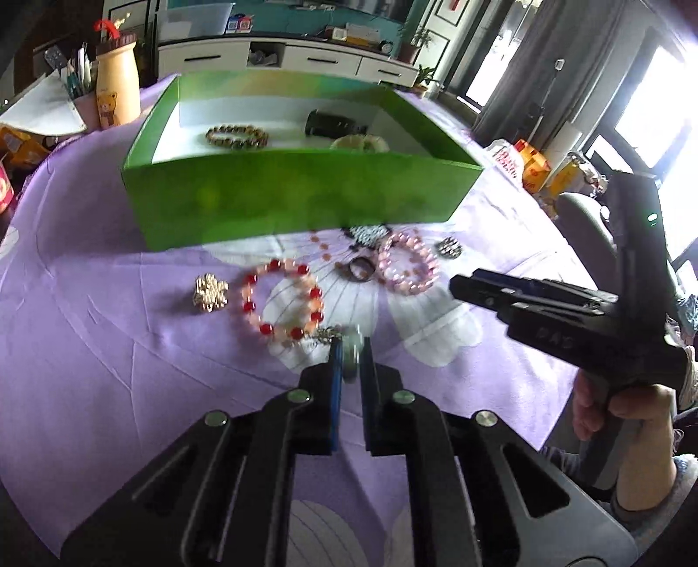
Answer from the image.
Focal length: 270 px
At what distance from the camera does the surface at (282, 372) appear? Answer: Looks like 14.1 centimeters.
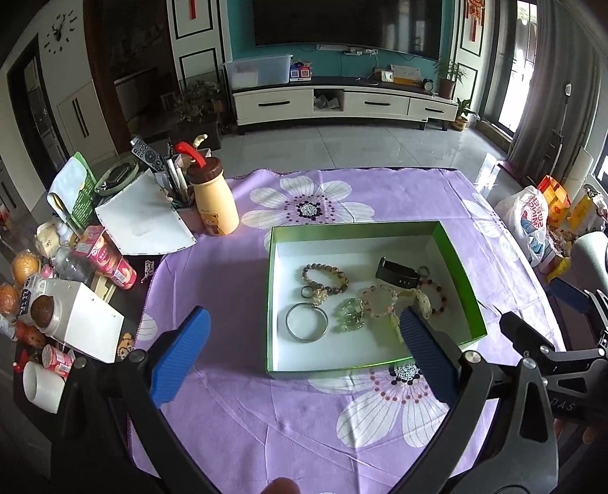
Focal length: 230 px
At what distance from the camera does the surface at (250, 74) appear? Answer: Looks like 134.8 centimeters.
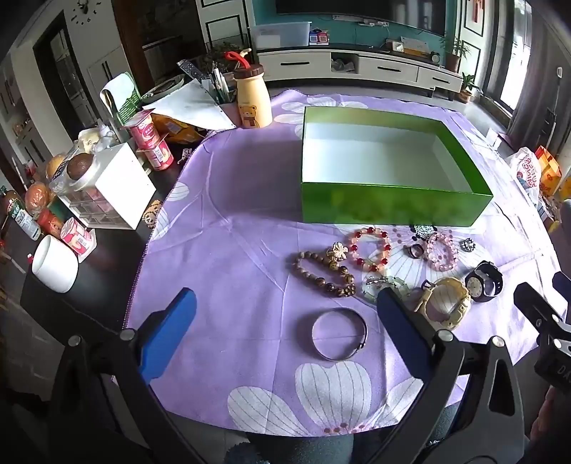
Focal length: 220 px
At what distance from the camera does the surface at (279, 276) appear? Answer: Looks like 24.9 centimeters.
